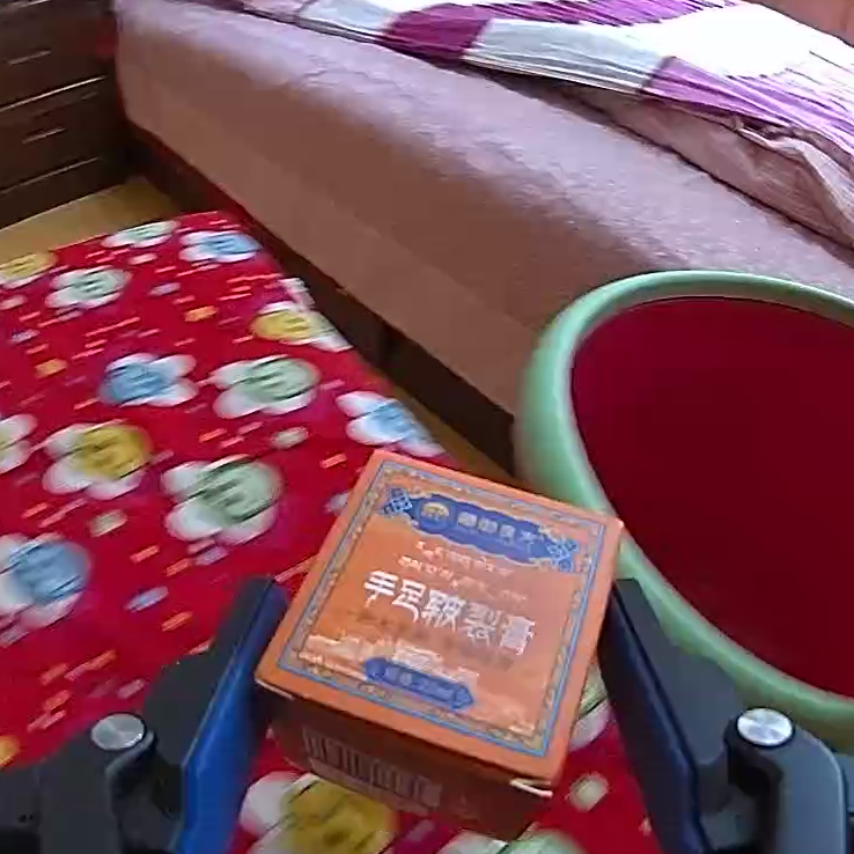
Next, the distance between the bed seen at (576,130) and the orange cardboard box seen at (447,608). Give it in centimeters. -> 84 centimeters
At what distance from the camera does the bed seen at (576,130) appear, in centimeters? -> 84 centimeters
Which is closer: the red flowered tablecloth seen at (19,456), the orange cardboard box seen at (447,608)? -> the orange cardboard box
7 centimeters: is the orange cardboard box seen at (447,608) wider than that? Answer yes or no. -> no
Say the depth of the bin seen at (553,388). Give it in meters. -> 0.26 meters
